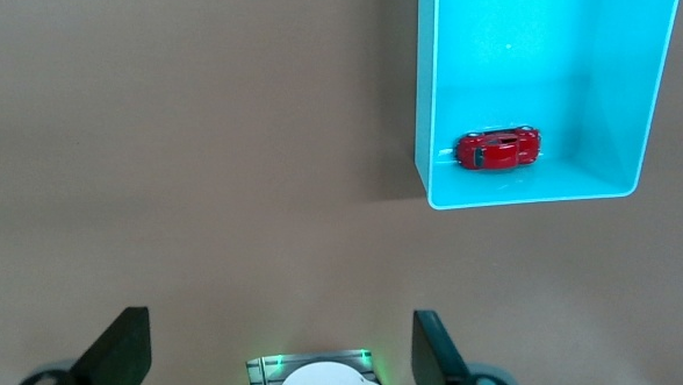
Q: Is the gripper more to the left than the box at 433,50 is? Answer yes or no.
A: Yes.
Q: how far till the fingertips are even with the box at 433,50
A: 12.0 inches.
